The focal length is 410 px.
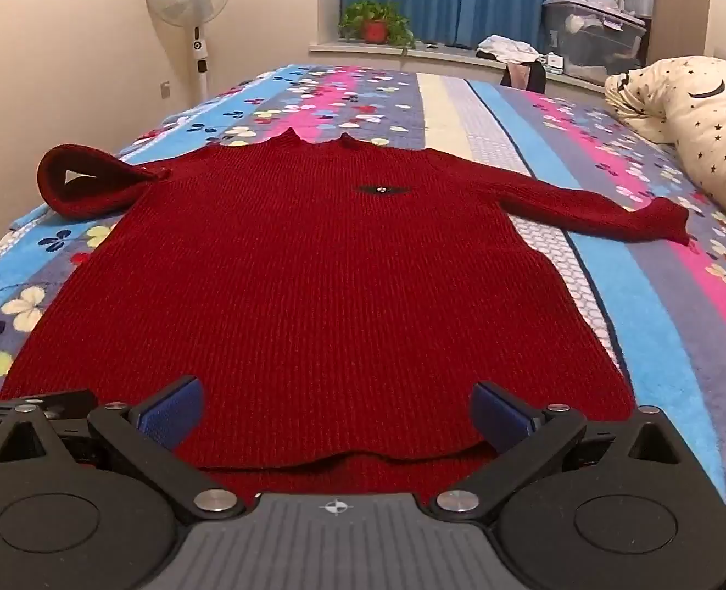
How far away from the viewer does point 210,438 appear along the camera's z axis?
24.5cm

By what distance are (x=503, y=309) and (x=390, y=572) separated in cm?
34.9

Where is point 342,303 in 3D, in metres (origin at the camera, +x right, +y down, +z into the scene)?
(-0.018, 0.007, 0.363)

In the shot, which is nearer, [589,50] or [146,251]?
[146,251]

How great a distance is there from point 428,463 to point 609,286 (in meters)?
0.337

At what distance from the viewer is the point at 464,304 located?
0.373 m

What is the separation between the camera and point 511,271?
41.0 cm

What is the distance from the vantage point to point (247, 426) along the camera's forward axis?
255mm

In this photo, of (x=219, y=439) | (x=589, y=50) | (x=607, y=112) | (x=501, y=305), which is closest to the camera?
(x=219, y=439)

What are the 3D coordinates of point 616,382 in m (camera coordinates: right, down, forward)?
(0.216, 0.075, 0.298)

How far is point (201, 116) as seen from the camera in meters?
0.883

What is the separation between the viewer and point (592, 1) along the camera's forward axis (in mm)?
1590

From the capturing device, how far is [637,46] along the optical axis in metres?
1.600

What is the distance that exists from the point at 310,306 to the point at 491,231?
249 mm

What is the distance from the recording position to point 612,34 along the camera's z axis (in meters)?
1.603

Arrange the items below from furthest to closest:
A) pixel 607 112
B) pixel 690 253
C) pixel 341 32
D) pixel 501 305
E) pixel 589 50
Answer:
pixel 341 32, pixel 589 50, pixel 607 112, pixel 690 253, pixel 501 305

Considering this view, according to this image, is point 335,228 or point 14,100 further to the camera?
point 14,100

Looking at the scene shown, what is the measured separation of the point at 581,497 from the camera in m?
0.055

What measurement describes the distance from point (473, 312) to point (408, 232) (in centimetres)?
14.4

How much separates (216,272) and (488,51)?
223.6 centimetres

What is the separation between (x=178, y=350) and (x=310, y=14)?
2.148 m

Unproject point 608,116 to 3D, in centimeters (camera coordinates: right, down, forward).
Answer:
(100.9, -71.1, 134.7)

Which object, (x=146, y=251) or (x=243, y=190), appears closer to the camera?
(x=146, y=251)
